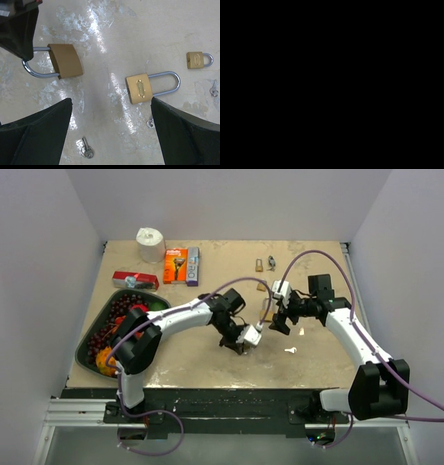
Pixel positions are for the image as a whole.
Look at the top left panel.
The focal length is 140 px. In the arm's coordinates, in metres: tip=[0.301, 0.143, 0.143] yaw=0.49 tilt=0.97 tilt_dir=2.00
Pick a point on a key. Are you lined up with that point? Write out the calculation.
Key: pixel (214, 88)
Spot straight below the gripper: (105, 98)
Offset right in the image ≈ 0.242 m
Offset up in the image ≈ 0.023 m
Image right, in the arm's axes = (cos(yaw), sin(yaw)) = (cos(0.49), sin(0.49)) = (0.882, 0.471)
Image up, in the arm's axes = (-sin(yaw), cos(yaw)) = (-0.471, 0.882)
Move = offset right · image right + offset up · image up = 0.242 · (0.882, 0.471) + 0.023 · (-0.471, 0.882) = (0.203, 0.134) m
Target = tip + move = (0.301, 0.143) + (0.203, 0.134) = (0.504, 0.277) m
Distance to move = √(0.203² + 0.134²) = 0.243 m
Lined up (within 0.02 m)? 0.243 ≥ 0.02, so no
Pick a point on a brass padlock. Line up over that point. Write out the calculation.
Brass padlock: pixel (65, 61)
Spot straight below the gripper: (105, 98)
Offset right in the image ≈ -0.076 m
Offset up in the image ≈ 0.069 m
Image right, in the arm's axes = (cos(yaw), sin(yaw)) = (cos(0.49), sin(0.49)) = (0.882, 0.471)
Image up, in the arm's axes = (-sin(yaw), cos(yaw)) = (-0.471, 0.882)
Move = offset right · image right + offset up · image up = -0.076 · (0.882, 0.471) + 0.069 · (-0.471, 0.882) = (-0.100, 0.025) m
Target = tip + move = (0.301, 0.143) + (-0.100, 0.025) = (0.201, 0.168) m
Distance to move = √((-0.100)² + 0.025²) = 0.103 m
Already lined up (within 0.02 m)? 0.103 ≥ 0.02, so no
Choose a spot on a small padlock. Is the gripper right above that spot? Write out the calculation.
Small padlock: pixel (196, 59)
Spot straight below the gripper: (105, 98)
Offset right in the image ≈ 0.194 m
Offset up in the image ≈ 0.085 m
Image right, in the arm's axes = (cos(yaw), sin(yaw)) = (cos(0.49), sin(0.49)) = (0.882, 0.471)
Image up, in the arm's axes = (-sin(yaw), cos(yaw)) = (-0.471, 0.882)
Move = offset right · image right + offset up · image up = 0.194 · (0.882, 0.471) + 0.085 · (-0.471, 0.882) = (0.131, 0.166) m
Target = tip + move = (0.301, 0.143) + (0.131, 0.166) = (0.432, 0.309) m
Distance to move = √(0.131² + 0.166²) = 0.211 m
Lined up (within 0.02 m)? 0.211 ≥ 0.02, so no
